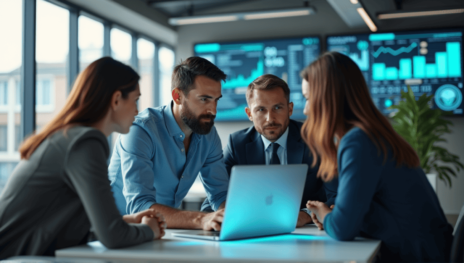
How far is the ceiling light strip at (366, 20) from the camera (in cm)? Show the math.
Opposite edges: (359, 7), (375, 31)
Real size ~ 32.2 cm
Size in the image = sqrt((375 - 359)**2 + (31 - 7)**2) = 29 px
Focal length ~ 440 px
Depth = focal length * real size / size in the image = 440 * 32.2 / 29 = 488.6 cm
